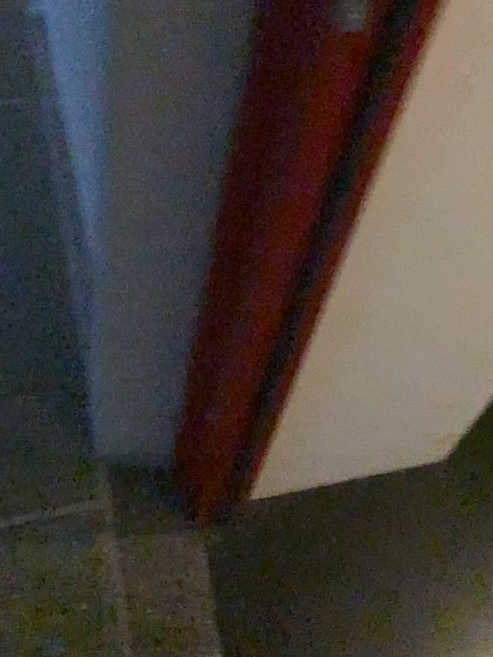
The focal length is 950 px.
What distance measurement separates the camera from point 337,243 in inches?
29.7

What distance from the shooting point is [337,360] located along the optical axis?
100 centimetres

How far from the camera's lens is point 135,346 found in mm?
1066

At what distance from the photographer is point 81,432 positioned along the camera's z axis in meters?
1.32

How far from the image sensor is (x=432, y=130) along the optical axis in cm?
69

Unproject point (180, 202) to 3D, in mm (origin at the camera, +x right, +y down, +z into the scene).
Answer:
(-58, -110, 835)

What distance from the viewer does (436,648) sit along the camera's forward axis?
1.26m

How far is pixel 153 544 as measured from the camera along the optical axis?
1269mm

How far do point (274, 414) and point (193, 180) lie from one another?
32cm

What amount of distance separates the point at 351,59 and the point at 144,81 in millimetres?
180

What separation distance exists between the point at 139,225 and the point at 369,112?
0.30m

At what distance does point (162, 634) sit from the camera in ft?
4.00

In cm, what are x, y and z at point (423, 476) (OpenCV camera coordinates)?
(25, 21, 137)

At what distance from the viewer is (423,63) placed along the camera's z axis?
60 cm

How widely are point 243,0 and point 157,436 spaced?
736 mm

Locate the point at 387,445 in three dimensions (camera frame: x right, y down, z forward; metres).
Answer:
(0.19, 0.16, 1.28)
